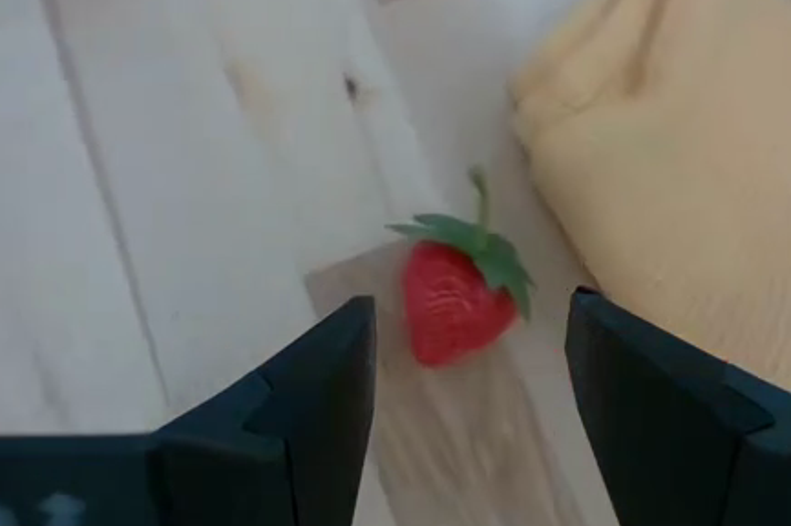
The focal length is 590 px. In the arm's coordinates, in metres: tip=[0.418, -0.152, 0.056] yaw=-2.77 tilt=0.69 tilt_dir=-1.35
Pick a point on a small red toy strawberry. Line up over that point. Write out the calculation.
Small red toy strawberry: pixel (466, 282)
Going straight down, the gripper lands at: (435, 345)
Error right in the image ≈ 0.006 m
Error up in the image ≈ 0.013 m
Image right, in the arm's axes = (cos(yaw), sin(yaw)) = (cos(-2.77), sin(-2.77)) = (-0.932, -0.363)
Image up, in the arm's axes = (-sin(yaw), cos(yaw)) = (0.363, -0.932)
Move = error right × image right + error up × image up = 0.006 × (-0.932, -0.363) + 0.013 × (0.363, -0.932) = (-0.001, -0.014) m
Target = tip + move = (0.418, -0.152) + (-0.001, -0.014) = (0.417, -0.166) m
Length of the move = √((-0.001)² + (-0.014)²) = 0.014 m
Lined up before moving (within 0.02 m)? 0.014 < 0.02, so yes
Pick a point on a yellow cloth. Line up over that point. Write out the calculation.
Yellow cloth: pixel (769, 201)
Going straight down, the gripper lands at: (435, 345)
Error right in the image ≈ 0.095 m
Error up in the image ≈ 0.040 m
Image right, in the arm's axes = (cos(yaw), sin(yaw)) = (cos(-2.77), sin(-2.77)) = (-0.932, -0.363)
Image up, in the arm's axes = (-sin(yaw), cos(yaw)) = (0.363, -0.932)
Move = error right × image right + error up × image up = 0.095 × (-0.932, -0.363) + 0.040 × (0.363, -0.932) = (-0.074, -0.072) m
Target = tip + move = (0.418, -0.152) + (-0.074, -0.072) = (0.344, -0.224) m
Length of the move = √((-0.074)² + (-0.072)²) = 0.103 m
Lined up before moving (within 0.02 m)? 0.103 ≥ 0.02, so no
